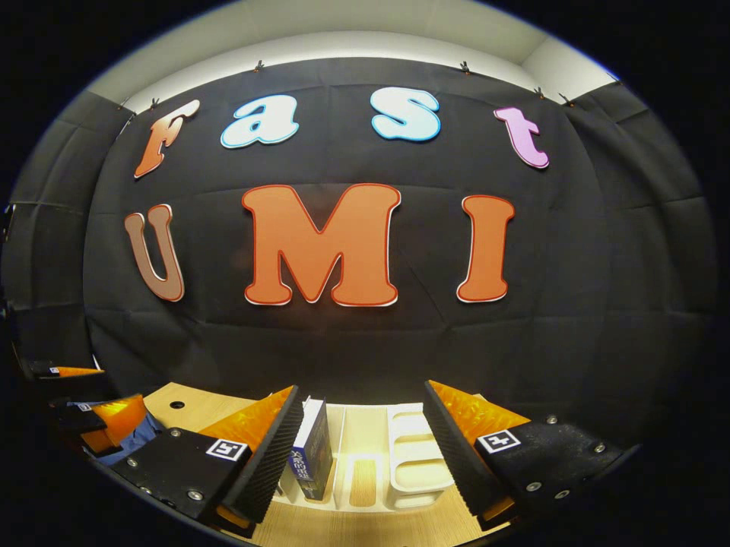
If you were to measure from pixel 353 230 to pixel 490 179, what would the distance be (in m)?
0.366

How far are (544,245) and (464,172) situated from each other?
313mm

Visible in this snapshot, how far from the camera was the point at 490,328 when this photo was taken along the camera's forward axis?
1.846 feet

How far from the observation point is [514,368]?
1.941 feet

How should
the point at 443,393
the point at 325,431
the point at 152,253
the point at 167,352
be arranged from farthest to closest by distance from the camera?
1. the point at 167,352
2. the point at 152,253
3. the point at 325,431
4. the point at 443,393

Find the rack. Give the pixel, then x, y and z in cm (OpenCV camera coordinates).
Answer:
[412,456], at (7.8, 31.6, 26.9)

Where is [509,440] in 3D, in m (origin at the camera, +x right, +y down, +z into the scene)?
(0.055, 0.069, 0.057)

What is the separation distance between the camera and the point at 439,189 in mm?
496

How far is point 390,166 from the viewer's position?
49.0 cm

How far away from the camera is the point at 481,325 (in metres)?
0.559

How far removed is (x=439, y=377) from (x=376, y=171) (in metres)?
0.613

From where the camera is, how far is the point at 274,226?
492 millimetres

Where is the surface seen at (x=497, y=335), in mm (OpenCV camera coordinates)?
(359, 185, 569)

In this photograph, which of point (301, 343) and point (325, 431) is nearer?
point (325, 431)

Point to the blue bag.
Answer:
[142, 437]

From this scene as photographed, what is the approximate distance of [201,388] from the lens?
598 millimetres

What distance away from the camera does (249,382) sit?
0.600 metres

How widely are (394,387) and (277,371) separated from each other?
1.069 feet

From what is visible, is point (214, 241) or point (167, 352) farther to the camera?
point (167, 352)

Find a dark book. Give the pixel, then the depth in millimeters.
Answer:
(315, 452), 260 millimeters
